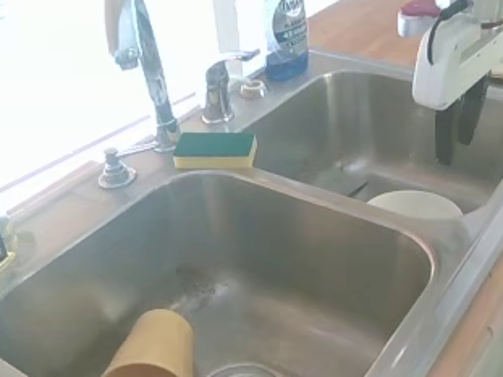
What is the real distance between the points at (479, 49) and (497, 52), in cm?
5.9
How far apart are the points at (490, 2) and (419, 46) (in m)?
0.081
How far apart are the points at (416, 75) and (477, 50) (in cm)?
8.2
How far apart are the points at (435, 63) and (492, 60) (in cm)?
12.7
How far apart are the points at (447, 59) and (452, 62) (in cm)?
0.9
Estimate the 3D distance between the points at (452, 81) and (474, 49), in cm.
5.6
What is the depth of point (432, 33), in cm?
58.3
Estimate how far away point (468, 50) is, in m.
0.636
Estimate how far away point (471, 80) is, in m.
0.663
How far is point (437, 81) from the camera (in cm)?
60.7
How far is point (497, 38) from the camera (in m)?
0.689
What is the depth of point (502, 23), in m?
0.646
